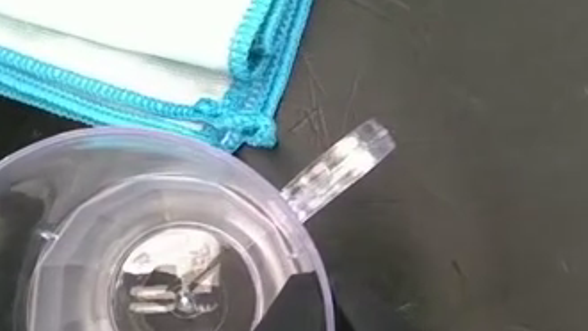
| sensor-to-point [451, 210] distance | 17.4cm |
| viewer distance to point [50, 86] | 18.4cm |
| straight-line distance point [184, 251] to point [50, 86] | 7.8cm |
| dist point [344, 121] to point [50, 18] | 9.6cm |
